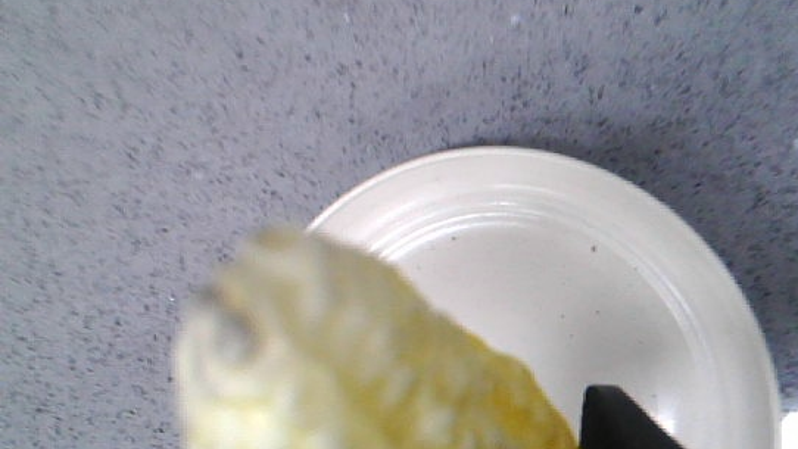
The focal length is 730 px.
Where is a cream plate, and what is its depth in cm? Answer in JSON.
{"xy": [548, 253], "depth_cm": 28.6}
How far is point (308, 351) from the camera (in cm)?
6.9
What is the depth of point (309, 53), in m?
0.33
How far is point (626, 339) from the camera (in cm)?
27.7
